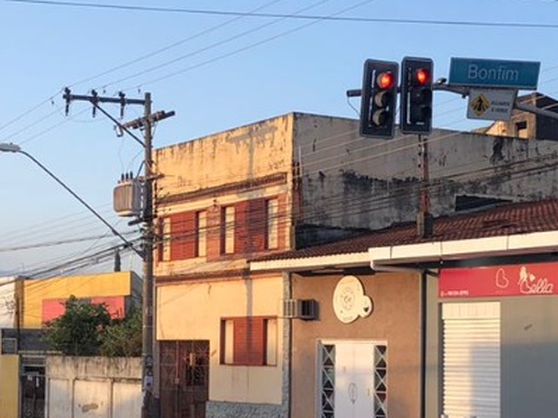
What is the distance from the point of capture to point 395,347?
3237 cm

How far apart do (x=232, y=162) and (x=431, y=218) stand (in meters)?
8.96

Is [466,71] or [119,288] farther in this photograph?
[119,288]

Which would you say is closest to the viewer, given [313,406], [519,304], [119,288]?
[519,304]

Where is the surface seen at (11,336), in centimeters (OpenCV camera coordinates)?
(-1056, 503, 5262)

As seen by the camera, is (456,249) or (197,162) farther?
(197,162)

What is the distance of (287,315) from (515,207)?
6932 millimetres

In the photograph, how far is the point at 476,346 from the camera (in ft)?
97.9

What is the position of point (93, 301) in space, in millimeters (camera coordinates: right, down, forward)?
(-7467, 3705, 53625)

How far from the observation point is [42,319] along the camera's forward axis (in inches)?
2307

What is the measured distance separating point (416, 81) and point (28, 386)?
34.1m

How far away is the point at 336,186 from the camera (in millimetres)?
39041

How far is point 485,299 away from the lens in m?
29.6

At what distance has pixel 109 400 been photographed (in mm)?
45012

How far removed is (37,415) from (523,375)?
26.3 m

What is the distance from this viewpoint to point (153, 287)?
36.3 metres

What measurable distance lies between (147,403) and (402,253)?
893 centimetres

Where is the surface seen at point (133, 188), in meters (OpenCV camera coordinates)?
(-4.12, -0.58, 38.00)

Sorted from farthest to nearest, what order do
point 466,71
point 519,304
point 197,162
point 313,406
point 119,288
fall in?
point 119,288 → point 197,162 → point 313,406 → point 519,304 → point 466,71

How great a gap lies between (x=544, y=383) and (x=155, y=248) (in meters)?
18.9

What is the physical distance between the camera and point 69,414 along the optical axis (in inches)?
1876

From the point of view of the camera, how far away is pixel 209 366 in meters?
42.0

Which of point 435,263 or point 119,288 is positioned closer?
point 435,263
